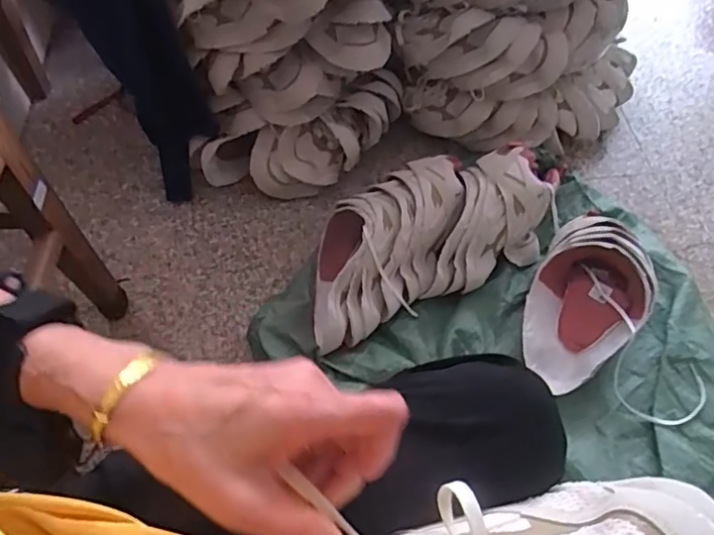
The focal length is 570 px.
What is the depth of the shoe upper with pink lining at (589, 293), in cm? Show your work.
Edge pixels: (641, 245), (524, 362)
Real size ≈ 25.6 cm
Apparent size = √((641 - 524)² + (362 - 245)²) = 165 px
Distance = focal length × real size / apparent size = 570 × 25.6 / 165 = 88.4 cm
